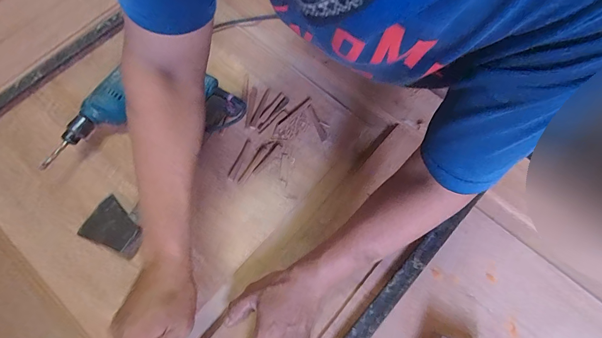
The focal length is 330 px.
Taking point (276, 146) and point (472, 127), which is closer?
point (472, 127)

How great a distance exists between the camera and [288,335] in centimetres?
46.5

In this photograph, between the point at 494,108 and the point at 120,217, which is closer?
the point at 494,108

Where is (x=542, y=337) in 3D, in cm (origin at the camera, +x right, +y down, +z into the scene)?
(37.6, 26.2, 50.8)

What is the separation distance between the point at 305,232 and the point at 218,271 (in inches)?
6.10

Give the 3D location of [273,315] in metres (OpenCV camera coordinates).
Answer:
(-0.039, 0.209, 0.465)

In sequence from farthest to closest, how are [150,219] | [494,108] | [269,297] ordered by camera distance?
[269,297] > [150,219] > [494,108]

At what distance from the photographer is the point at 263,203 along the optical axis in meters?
0.571

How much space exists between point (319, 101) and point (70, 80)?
19.19 inches

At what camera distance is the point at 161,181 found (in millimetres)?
397

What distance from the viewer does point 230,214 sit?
22.16 inches

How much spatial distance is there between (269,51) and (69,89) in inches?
15.65

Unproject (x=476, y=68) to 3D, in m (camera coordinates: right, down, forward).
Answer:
(0.152, -0.087, 0.281)

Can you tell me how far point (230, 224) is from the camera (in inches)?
21.99

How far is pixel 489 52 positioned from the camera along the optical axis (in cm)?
26.4

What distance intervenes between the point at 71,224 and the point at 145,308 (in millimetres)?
291

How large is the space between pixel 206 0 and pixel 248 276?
401 millimetres

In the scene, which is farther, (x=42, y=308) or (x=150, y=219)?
(x=42, y=308)

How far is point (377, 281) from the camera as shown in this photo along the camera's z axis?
52.5 cm

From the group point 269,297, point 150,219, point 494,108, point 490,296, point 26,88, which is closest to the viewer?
point 494,108

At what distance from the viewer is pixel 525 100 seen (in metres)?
0.259

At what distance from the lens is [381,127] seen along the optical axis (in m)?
0.620

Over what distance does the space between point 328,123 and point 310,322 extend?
0.343 metres
